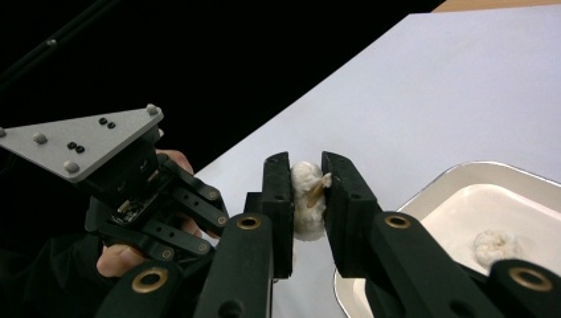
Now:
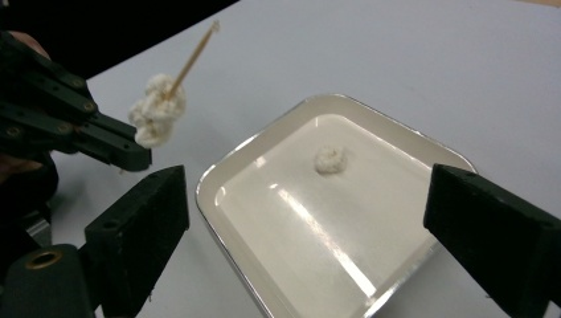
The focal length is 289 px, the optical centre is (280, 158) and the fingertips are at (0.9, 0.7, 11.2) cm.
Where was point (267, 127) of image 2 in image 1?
[405, 205]
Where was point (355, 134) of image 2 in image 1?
[528, 213]
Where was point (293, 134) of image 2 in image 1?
[436, 210]
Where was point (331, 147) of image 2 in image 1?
[496, 233]
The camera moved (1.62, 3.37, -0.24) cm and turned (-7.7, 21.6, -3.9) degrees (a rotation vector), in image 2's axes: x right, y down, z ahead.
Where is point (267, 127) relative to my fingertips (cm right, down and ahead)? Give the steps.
In image 1: (405, 205)
Lens distortion: small
With the camera's turn undone = (405, 205) rotated by (7.7, -21.6, 3.9) degrees = (286, 167)
Shift in y = 167 - 127 = 40 px
Pixels from centre = 167 - 158 = 9 px
Depth = (focal length · move down - pixels from centre · move ahead) / shift = (289 · 3.37 - 9 · (-0.24)) / 40 = (973.93 - (-2.16)) / 40 = 976.09 / 40 = 24.4 cm
Right of the camera = (x - centre x) · depth / focal length = (267 - 280) · 24.4 / 289 = -1.1 cm
Down from the camera = (y - centre y) · depth / focal length = (127 - 158) · 24.4 / 289 = -2.6 cm
From the fingertips = (right, down, depth) - fingertips = (-1.1, -2.6, 24.4) - (0.9, 0.7, 11.2) = (-2.0, -3.3, 13.2) cm
Would closing now pinch that exact spot? no
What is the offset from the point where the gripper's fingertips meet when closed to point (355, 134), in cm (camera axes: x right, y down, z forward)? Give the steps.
In image 1: (528, 213)
Lens distortion: small
With the camera's turn undone = (528, 213) rotated by (7.7, -21.6, 3.9) degrees = (375, 176)
Shift in y = 176 - 134 = 42 px
Pixels from centre = 176 - 158 = 18 px
Depth = (focal length · move down - pixels from centre · move ahead) / shift = (289 · 3.37 - 18 · (-0.24)) / 42 = (973.93 - (-4.32)) / 42 = 978.25 / 42 = 23.3 cm
Right of the camera = (x - centre x) · depth / focal length = (355 - 280) · 23.3 / 289 = 6.0 cm
Down from the camera = (y - centre y) · depth / focal length = (134 - 158) · 23.3 / 289 = -1.9 cm
From the fingertips = (right, down, depth) - fingertips = (6.0, -1.9, 23.3) - (0.9, 0.7, 11.2) = (5.1, -2.6, 12.1) cm
Would closing now pinch that exact spot? no
